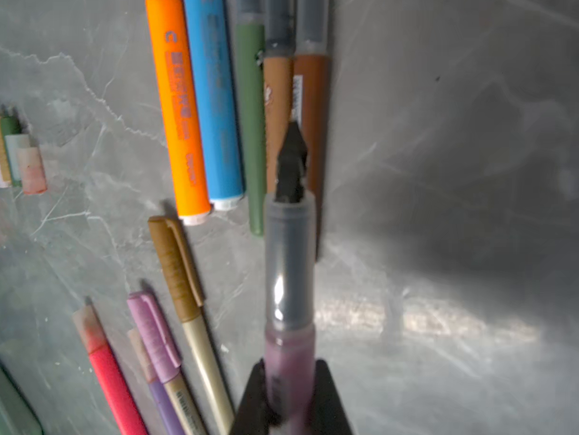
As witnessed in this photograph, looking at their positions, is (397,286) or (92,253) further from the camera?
(92,253)

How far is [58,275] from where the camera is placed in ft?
1.019

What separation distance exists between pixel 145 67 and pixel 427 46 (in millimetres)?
142

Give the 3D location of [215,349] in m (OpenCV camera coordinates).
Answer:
(-0.044, 0.073, 0.196)

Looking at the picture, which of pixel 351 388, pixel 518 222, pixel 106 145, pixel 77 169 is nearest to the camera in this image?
pixel 518 222

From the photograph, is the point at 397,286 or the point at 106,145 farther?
the point at 106,145

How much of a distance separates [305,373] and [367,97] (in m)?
0.083

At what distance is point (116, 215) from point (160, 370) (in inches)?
4.01

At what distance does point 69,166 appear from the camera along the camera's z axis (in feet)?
0.796

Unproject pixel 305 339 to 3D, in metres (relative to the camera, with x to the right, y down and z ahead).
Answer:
(0.004, 0.028, 0.082)

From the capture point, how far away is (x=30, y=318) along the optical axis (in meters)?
0.394

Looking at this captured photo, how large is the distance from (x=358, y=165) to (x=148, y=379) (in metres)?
0.202

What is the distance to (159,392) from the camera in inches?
8.76

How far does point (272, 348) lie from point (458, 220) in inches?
2.73

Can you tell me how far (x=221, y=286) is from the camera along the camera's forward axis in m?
0.179

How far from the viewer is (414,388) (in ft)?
0.426

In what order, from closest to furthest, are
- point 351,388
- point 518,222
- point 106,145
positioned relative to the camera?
1. point 518,222
2. point 351,388
3. point 106,145

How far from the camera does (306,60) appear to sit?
107 millimetres

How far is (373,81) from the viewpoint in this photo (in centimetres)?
10.7

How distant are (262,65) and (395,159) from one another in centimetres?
5.9

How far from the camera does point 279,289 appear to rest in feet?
0.261

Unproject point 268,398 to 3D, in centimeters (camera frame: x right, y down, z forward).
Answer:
(-0.5, 4.1, 8.2)

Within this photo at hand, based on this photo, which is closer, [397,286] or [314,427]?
[314,427]
